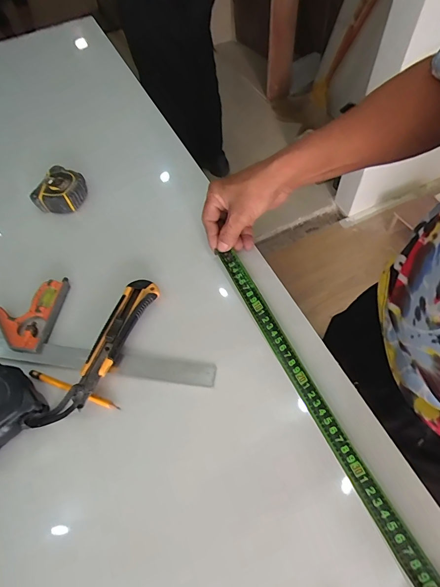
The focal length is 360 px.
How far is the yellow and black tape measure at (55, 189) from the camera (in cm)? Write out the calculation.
Edge pixels: (30, 194), (87, 194)
Physical size across the line of sight ≈ 8.6 cm
Size in the image = 87 - 30 = 57 px
Distance = focal length · physical size / size in the image = 360 · 8.6 / 57 = 54.3 cm
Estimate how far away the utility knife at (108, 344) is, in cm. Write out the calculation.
Edge pixels: (149, 281), (74, 403)
Physical size across the line of sight ≈ 16.5 cm
Size in the image = √((149 - 74)² + (403 - 281)²) = 143 px
Distance = focal length · physical size / size in the image = 360 · 16.5 / 143 = 41.5 cm
